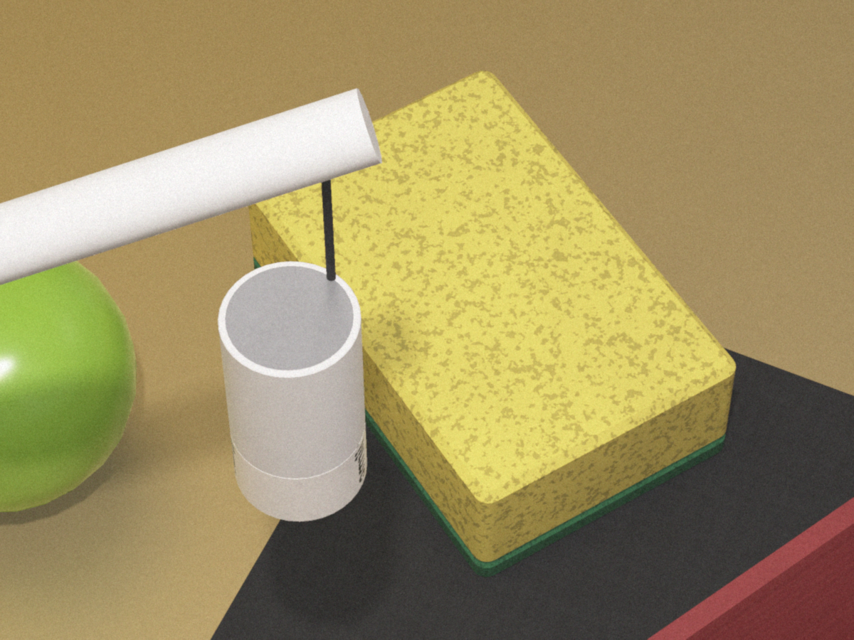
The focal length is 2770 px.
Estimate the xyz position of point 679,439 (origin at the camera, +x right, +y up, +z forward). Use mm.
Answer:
(60, -28, 662)

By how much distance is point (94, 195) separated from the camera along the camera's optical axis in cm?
47.4

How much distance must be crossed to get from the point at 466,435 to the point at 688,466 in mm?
65

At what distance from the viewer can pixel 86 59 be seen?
0.757m

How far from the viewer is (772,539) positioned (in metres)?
0.667

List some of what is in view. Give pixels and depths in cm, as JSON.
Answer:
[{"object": "battery", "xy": [294, 390], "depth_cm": 49.9}]

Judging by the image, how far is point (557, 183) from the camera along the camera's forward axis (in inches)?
26.94

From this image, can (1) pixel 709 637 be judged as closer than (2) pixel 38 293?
Yes

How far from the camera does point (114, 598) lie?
25.91 inches

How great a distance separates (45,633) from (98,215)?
20.4 centimetres

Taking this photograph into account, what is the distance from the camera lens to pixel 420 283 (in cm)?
66.7

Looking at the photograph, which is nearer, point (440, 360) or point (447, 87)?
point (440, 360)

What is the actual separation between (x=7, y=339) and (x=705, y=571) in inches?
6.85

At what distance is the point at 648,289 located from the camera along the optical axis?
2.183 ft

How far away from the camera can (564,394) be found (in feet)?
2.125

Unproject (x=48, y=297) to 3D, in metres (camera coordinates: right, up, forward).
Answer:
(-0.087, 0.005, 0.638)

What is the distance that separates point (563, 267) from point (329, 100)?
20.4 centimetres
